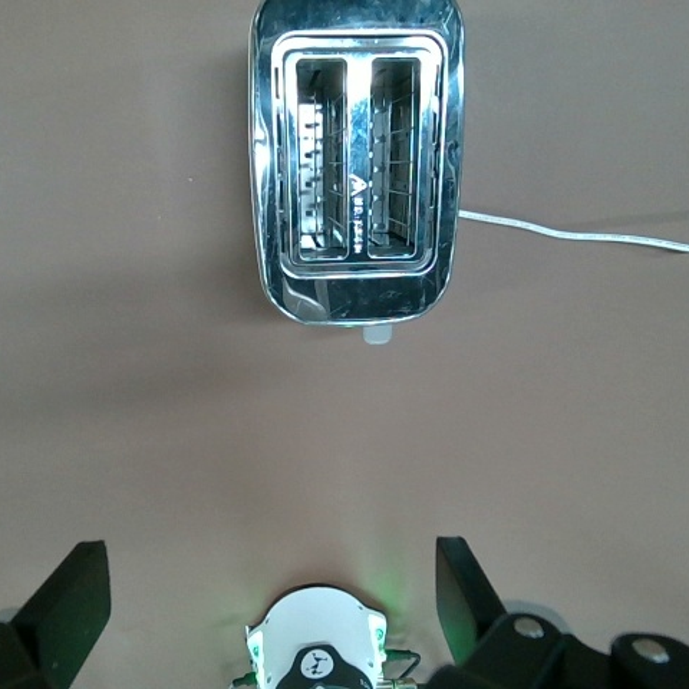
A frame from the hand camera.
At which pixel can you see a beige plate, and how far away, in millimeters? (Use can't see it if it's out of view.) can't see it
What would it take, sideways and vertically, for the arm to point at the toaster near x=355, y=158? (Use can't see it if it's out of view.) 46 mm to the right, then 166 mm up
